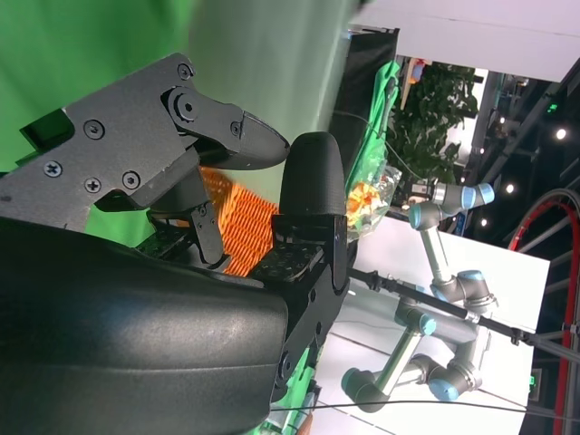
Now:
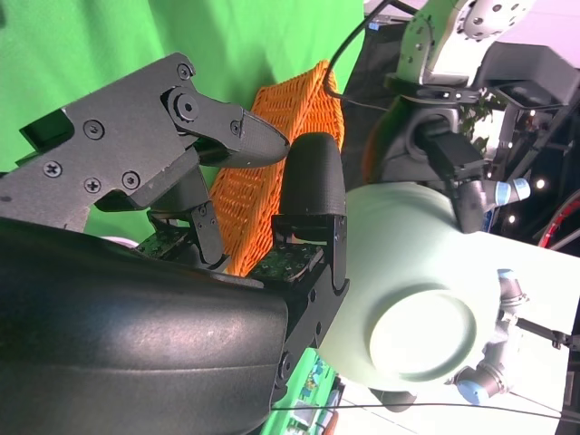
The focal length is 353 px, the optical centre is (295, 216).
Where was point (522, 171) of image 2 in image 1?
[493, 176]
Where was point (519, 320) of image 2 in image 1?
[481, 318]
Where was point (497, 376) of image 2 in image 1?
[466, 374]
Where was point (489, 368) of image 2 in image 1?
[459, 366]
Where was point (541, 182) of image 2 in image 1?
[510, 187]
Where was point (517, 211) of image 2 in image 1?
[489, 215]
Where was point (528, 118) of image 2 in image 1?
[498, 125]
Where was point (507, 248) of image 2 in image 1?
[476, 251]
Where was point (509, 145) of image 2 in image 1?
[481, 151]
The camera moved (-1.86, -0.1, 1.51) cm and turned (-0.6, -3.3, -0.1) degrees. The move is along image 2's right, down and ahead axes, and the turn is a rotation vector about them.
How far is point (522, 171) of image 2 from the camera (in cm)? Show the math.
In image 1: (493, 176)
Lens distortion: small
Corrected for the turn = (493, 176) rotated by (0.6, 3.3, 0.1) degrees = (521, 171)
Disparity in x = 521 - 522 = -1 px, too small to triangulate
Depth ≈ 600.7 cm
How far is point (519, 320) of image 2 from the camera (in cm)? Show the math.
In image 1: (481, 318)
Lens distortion: small
Corrected for the turn = (481, 318) rotated by (0.6, 3.3, 0.1) degrees = (507, 318)
Disparity in x = 507 - 519 = -12 px
Pixels from centre = 507 - 295 = 212 px
Depth = (focal length * move right - pixels from centre * move ahead) / disparity = (353 * (-1.86) - 212 * 1.51) / (-12) = (-656.58 - 320.12) / (-12) = -976.7 / (-12) = 81.4 cm
